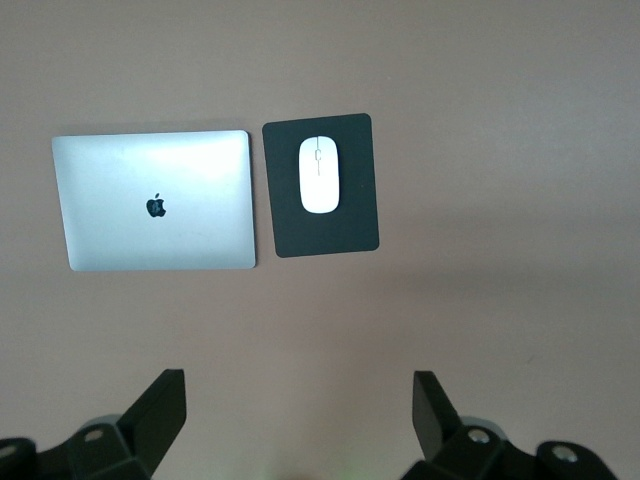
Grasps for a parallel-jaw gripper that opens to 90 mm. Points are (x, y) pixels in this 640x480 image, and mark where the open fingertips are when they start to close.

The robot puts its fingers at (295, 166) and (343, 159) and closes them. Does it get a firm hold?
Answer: Yes

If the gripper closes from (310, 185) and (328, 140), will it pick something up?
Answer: No

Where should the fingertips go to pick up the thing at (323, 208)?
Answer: [[294, 175], [344, 174]]

